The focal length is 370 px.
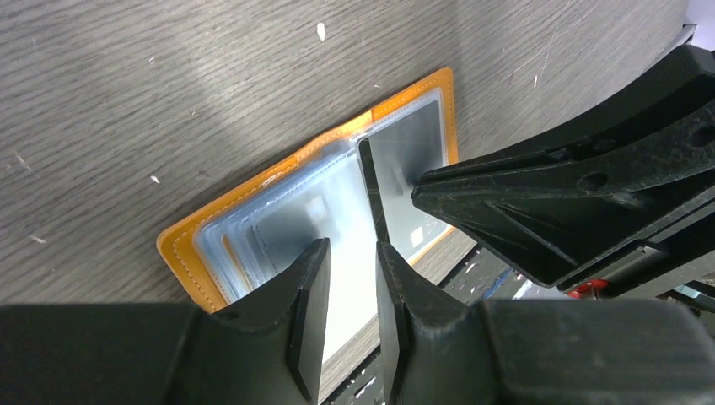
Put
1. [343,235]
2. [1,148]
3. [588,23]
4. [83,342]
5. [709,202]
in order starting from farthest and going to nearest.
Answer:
[588,23]
[343,235]
[709,202]
[1,148]
[83,342]

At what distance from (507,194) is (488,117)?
0.310 ft

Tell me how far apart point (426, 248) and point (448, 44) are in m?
0.121

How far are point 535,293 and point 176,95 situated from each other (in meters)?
0.420

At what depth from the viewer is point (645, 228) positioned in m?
0.133

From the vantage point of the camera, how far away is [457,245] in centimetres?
26.5

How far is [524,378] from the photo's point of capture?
30mm

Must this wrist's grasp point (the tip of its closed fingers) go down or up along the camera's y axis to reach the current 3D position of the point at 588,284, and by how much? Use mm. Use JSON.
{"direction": "down", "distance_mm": 19}

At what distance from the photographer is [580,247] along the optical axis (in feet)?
0.528

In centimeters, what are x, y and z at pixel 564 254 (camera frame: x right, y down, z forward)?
(9.2, 2.3, 16.1)

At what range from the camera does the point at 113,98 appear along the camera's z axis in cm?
10.4

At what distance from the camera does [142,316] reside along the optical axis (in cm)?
3.3

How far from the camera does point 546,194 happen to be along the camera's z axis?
147mm

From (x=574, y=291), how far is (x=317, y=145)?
13.9 cm

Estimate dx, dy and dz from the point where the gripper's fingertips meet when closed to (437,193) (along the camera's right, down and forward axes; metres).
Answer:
(0.042, -0.023, 0.028)

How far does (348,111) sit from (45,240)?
115mm

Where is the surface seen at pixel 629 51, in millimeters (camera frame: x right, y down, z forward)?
(273, -153, 361)

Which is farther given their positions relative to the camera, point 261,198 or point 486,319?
point 261,198

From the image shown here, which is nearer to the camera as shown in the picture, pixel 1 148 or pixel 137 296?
pixel 1 148

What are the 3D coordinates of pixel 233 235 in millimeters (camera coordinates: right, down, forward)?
(-47, 12, 139)

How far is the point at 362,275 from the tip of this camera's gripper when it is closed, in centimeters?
5.4

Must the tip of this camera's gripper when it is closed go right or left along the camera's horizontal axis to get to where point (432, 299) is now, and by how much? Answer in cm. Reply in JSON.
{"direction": "right", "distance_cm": 2.1}

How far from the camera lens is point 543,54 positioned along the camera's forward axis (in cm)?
25.3

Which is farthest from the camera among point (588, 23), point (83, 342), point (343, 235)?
point (588, 23)

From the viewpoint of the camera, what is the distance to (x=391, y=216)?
19.8cm

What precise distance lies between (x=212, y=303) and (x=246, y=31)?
0.329 feet
